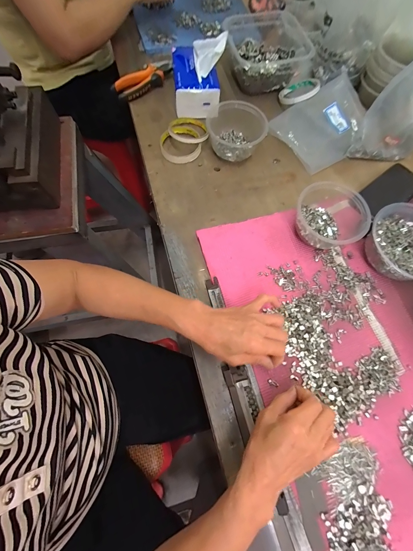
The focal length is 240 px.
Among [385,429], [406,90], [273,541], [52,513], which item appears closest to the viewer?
[52,513]

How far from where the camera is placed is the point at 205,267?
0.42m

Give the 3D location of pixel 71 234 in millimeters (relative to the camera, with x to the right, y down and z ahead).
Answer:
(-277, -83, 499)

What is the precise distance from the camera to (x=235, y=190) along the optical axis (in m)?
0.48

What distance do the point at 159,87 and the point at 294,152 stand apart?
34.3 centimetres

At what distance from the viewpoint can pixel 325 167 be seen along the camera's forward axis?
0.50 m

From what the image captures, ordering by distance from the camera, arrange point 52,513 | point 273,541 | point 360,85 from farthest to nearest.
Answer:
1. point 360,85
2. point 273,541
3. point 52,513

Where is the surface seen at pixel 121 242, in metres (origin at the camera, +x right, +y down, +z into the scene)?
(-0.436, -0.170, 1.249)

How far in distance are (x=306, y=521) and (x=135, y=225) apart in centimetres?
101.5

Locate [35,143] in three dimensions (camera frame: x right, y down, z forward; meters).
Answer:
(-0.286, -0.222, 0.409)

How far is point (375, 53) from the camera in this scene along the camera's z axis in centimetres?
50.7

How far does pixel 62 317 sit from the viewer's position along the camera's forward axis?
2.927 feet

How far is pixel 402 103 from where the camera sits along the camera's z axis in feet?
1.47

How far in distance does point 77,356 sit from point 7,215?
0.999 ft

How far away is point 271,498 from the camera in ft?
0.86

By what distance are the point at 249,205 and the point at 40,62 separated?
685 mm

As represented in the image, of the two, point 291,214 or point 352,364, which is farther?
point 291,214

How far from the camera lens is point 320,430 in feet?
0.91

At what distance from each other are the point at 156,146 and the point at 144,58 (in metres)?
0.30

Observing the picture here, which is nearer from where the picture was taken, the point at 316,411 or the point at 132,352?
the point at 316,411

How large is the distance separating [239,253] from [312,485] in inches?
13.33

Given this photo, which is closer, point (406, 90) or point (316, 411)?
point (316, 411)

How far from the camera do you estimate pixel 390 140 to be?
494mm
